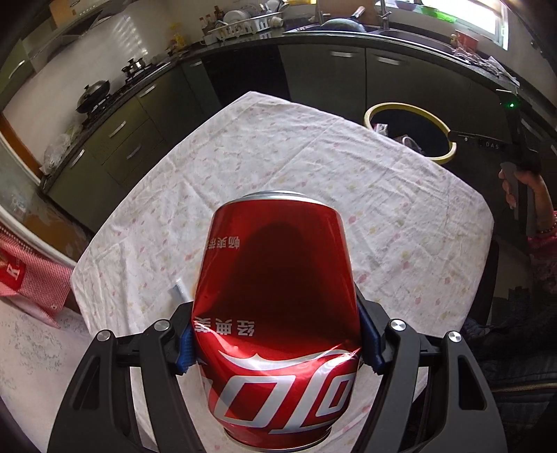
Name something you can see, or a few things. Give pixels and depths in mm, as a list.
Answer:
- cloth-covered counter (279,156): 335 mm
- dented red aluminium can (277,306): 77 mm

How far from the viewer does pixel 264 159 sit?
34.0cm

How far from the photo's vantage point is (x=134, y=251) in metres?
0.31

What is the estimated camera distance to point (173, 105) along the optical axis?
1.25 m

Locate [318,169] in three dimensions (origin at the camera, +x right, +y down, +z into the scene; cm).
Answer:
(6.3, -8.9, 30.5)

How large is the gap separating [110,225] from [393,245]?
0.48 m

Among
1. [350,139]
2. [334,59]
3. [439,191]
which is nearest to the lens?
[439,191]

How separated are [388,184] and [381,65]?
2.136 feet

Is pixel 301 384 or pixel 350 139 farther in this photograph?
pixel 350 139

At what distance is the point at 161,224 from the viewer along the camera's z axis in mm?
323

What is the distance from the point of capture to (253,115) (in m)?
0.41

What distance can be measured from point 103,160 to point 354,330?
158.6 cm

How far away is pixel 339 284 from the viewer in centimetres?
7.7

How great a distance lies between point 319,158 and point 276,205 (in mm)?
265

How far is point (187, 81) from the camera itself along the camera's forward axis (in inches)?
48.15

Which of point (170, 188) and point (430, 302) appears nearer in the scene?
point (430, 302)

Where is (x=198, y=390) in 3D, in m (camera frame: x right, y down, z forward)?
(-0.091, 0.188, 0.185)

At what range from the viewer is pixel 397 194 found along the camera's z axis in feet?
0.84
